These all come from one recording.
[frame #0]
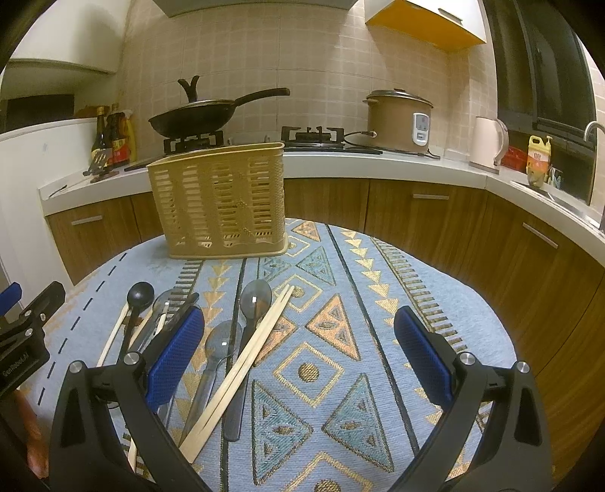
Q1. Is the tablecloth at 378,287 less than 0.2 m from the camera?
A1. no

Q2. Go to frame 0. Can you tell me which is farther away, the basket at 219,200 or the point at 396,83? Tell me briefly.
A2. The more distant is the point at 396,83.

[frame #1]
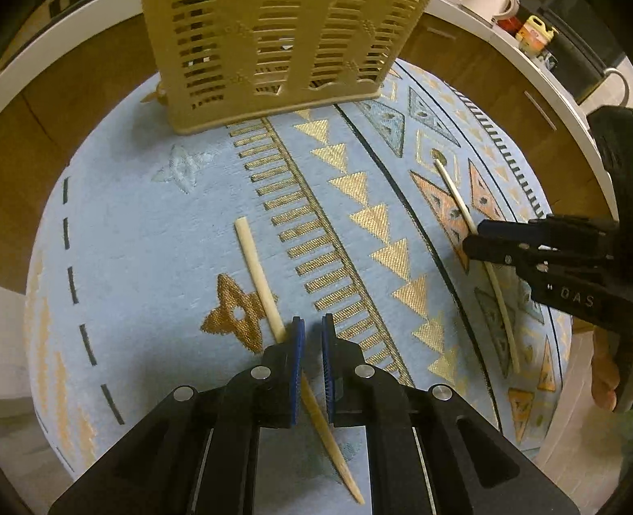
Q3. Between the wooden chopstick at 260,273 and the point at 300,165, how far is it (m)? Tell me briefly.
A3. Just about 0.076 m.

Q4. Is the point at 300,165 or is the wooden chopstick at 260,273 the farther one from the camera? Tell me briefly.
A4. My answer is the point at 300,165.

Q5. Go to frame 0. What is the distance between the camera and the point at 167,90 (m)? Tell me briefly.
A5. About 0.760 m from the camera.

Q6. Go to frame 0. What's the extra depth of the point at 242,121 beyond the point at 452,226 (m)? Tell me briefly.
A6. My estimate is 0.263 m.

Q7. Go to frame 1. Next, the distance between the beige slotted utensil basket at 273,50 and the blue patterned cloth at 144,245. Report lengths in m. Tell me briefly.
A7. They're about 0.142 m apart.

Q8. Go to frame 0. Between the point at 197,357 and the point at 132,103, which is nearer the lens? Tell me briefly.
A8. Should be the point at 197,357.

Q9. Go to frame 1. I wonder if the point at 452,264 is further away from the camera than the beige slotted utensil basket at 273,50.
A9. yes

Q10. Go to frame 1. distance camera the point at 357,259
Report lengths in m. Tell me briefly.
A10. About 0.146 m from the camera.

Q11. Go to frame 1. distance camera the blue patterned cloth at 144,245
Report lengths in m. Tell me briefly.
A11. Approximately 0.122 m.

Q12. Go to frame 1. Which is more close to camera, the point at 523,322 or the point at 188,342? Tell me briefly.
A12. The nearer one is the point at 188,342.

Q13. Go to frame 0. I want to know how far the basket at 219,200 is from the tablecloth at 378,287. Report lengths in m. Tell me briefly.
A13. Around 0.219 m, point to point.

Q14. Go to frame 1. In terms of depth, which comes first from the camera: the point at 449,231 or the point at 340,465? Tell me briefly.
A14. The point at 340,465 is nearer the lens.

